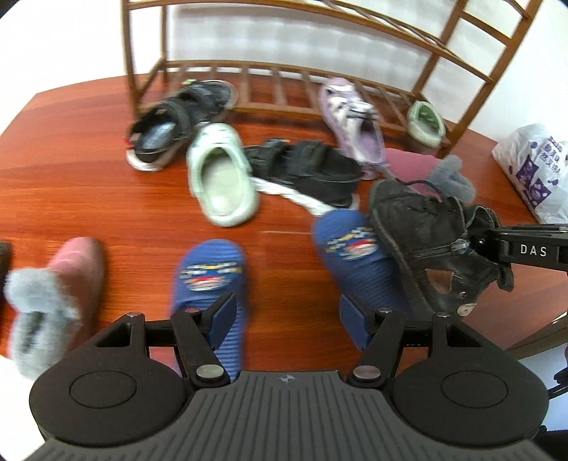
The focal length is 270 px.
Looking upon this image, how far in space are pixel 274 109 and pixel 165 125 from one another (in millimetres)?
187

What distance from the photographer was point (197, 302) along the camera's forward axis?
0.231 meters

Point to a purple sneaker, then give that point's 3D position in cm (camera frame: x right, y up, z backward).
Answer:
(351,121), at (9.6, 17.8, -38.6)

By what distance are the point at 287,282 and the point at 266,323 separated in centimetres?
5.8

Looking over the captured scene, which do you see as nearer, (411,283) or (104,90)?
(411,283)

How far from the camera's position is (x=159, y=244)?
1.028 feet

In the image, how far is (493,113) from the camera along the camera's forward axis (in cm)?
67.7

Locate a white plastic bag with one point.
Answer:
(533, 170)

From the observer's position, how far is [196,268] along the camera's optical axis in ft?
0.868

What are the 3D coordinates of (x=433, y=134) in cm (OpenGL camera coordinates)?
(28.1, 19.6, -44.6)

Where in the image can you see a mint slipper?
(424, 122)

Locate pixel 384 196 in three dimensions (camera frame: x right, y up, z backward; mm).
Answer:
(96, 38, -259)

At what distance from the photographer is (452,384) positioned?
5.0cm

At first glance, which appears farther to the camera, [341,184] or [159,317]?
[341,184]

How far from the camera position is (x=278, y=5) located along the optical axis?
0.261 meters

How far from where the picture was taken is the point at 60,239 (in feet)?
0.906

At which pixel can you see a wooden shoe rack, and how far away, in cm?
[284,106], 43.7 cm

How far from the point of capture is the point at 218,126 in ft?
1.189

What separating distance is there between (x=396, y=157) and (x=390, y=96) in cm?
29.1

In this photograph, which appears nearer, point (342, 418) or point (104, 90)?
point (342, 418)

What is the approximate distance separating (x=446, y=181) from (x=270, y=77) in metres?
0.488
